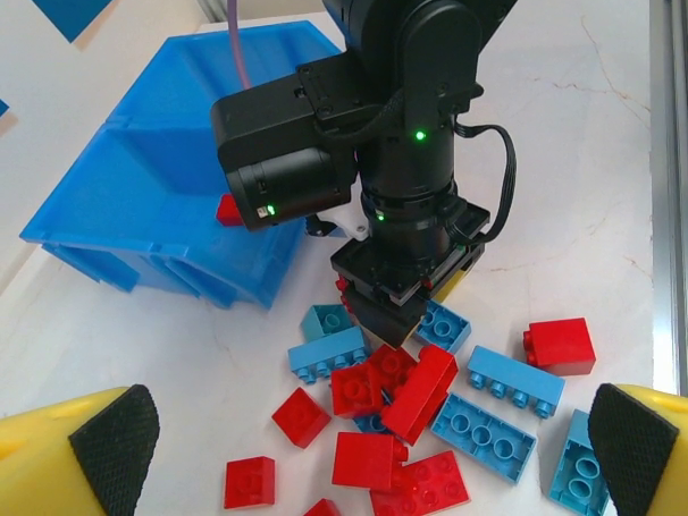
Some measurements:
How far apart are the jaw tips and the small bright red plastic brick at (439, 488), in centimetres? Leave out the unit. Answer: 24.2
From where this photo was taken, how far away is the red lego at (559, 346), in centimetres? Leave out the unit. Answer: 30.9
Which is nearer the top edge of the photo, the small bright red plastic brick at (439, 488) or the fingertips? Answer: the fingertips
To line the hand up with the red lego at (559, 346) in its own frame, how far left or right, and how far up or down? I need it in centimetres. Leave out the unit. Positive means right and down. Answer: 13.3, 12.7
